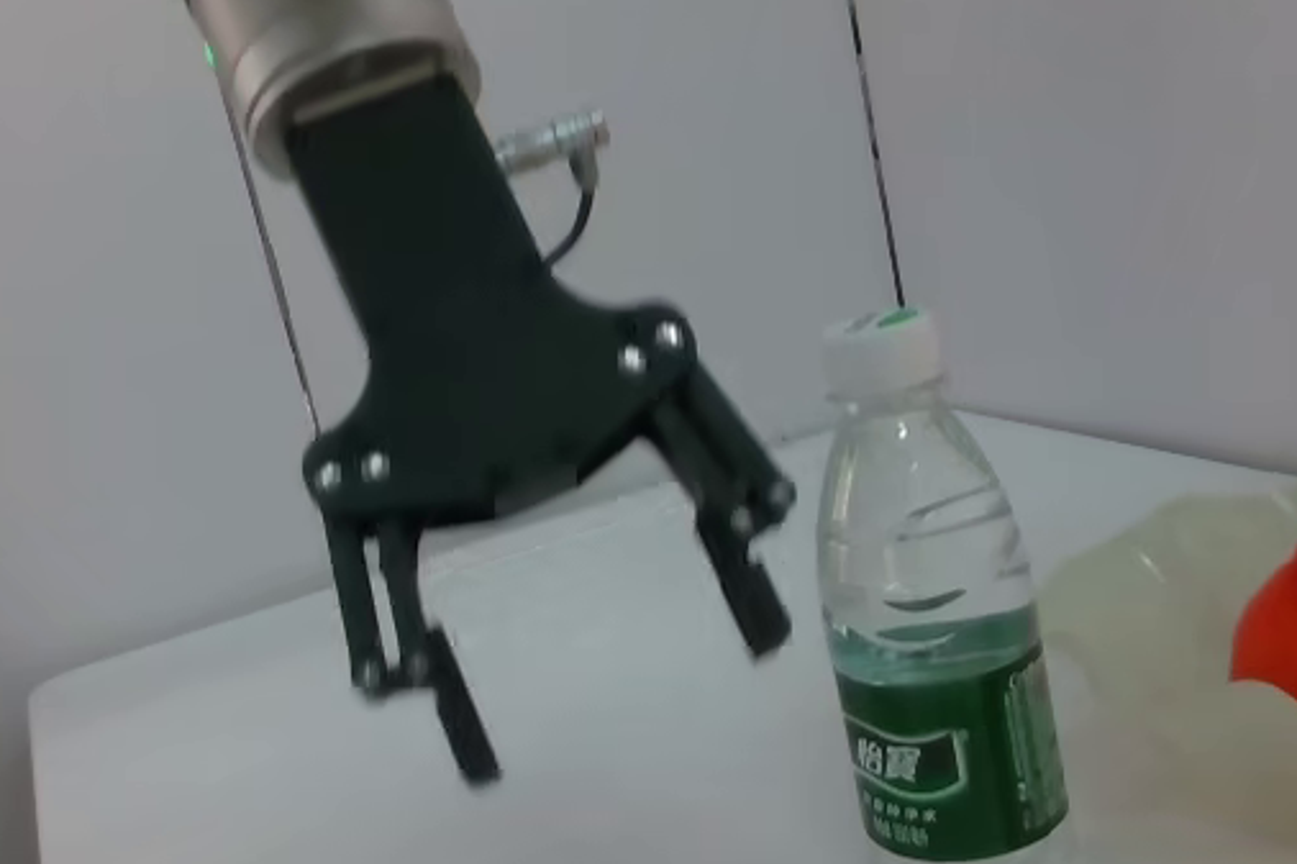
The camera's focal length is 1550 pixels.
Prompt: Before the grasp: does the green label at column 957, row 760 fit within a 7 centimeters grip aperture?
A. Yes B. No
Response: A

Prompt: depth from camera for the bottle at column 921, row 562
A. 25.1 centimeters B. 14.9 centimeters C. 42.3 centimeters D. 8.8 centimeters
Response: C

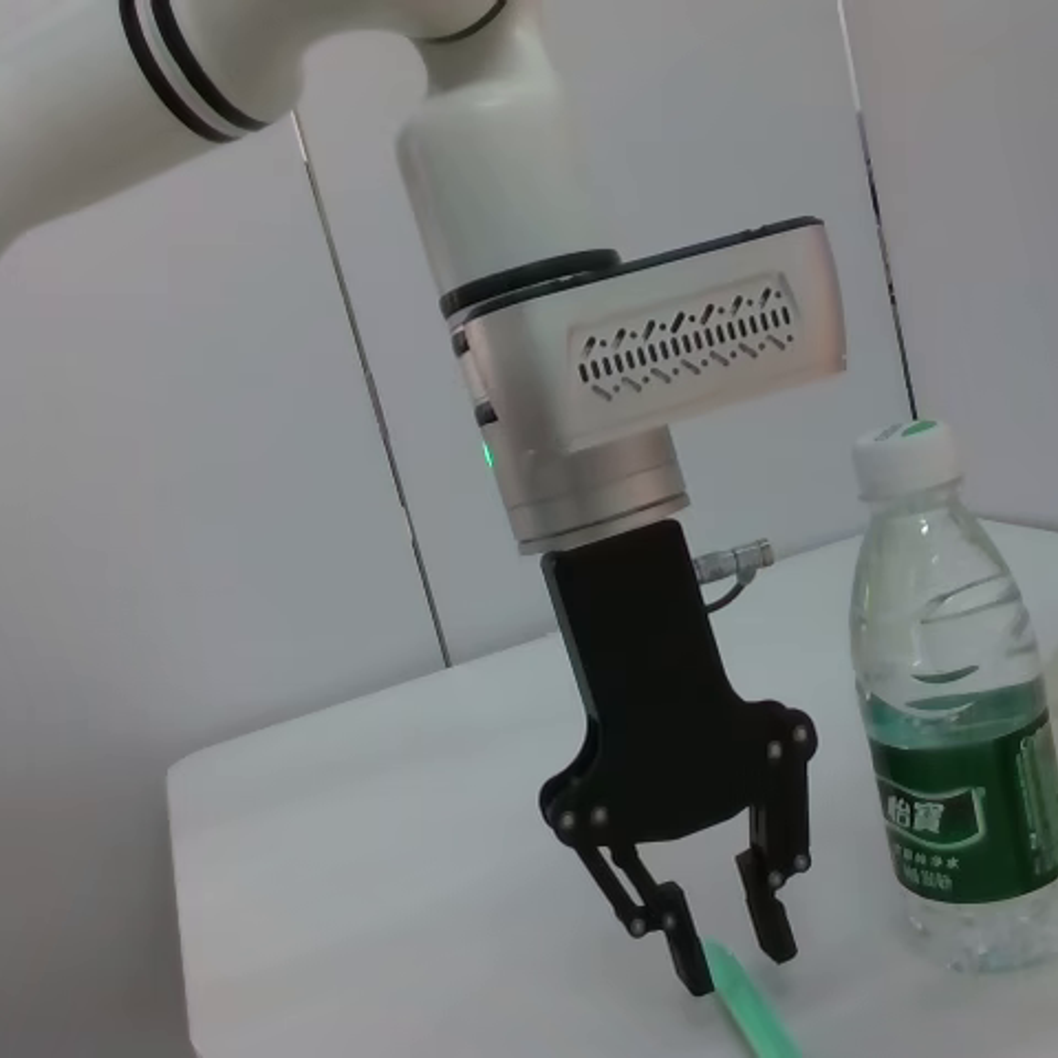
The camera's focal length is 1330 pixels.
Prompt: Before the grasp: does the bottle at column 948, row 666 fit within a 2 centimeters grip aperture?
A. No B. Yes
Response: A

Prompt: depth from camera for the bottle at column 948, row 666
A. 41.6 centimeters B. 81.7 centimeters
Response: A

